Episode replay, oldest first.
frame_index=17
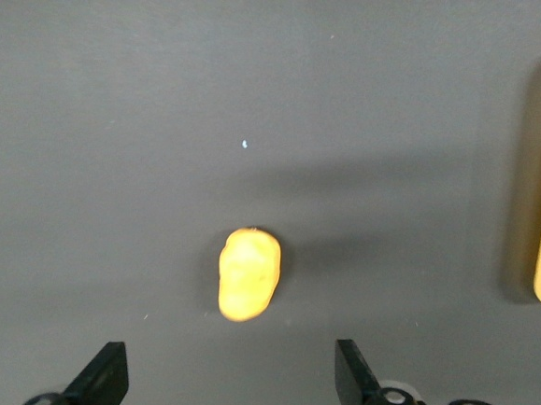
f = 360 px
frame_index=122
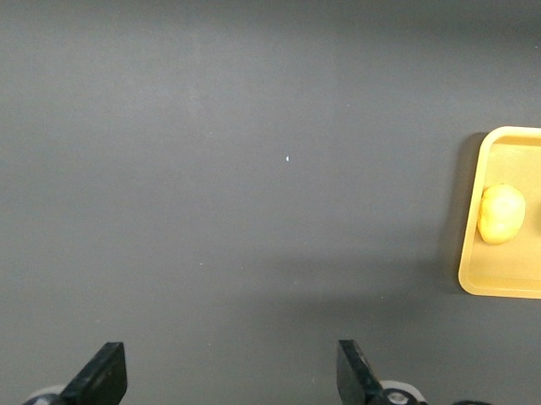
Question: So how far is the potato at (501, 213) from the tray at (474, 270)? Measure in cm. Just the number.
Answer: 11.3

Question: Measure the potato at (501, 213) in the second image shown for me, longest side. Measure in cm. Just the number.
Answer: 8.8

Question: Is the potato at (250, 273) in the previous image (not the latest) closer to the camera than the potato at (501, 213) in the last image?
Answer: Yes

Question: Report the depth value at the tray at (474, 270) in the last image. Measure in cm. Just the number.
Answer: 59.4

